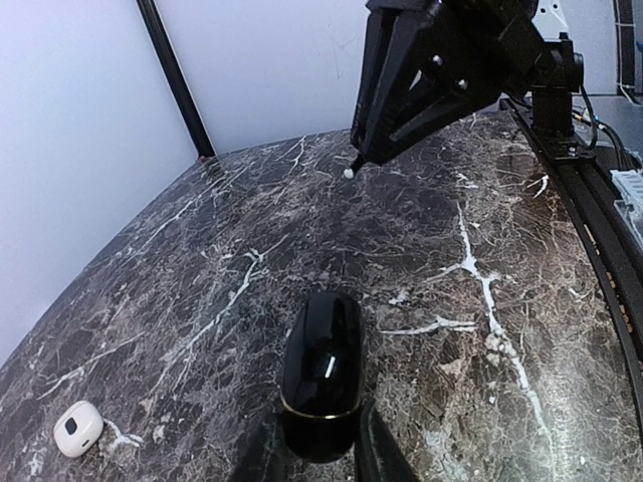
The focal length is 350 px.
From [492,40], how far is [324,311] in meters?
0.13

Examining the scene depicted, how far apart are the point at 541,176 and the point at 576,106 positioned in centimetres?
27.3

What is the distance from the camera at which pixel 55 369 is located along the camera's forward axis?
315 millimetres

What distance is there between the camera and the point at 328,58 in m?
0.65

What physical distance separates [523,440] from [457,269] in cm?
15.6

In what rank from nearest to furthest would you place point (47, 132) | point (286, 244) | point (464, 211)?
point (464, 211) < point (286, 244) < point (47, 132)

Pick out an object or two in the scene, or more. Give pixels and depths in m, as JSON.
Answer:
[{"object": "case", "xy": [322, 353], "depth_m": 0.084}]

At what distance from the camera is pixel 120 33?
597 millimetres

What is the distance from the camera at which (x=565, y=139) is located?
369 mm

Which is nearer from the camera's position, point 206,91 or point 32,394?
point 32,394

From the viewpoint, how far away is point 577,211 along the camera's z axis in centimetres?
28.0

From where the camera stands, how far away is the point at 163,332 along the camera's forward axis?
0.32 metres

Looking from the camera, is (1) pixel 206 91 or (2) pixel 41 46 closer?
(2) pixel 41 46

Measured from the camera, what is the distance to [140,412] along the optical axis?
0.795 feet

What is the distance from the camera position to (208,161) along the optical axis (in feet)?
2.56

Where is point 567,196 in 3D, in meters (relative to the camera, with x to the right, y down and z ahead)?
(0.275, -0.050, 0.301)

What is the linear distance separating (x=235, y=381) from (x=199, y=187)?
1.557 feet

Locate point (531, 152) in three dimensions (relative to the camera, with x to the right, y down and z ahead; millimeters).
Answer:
(297, -123, 393)
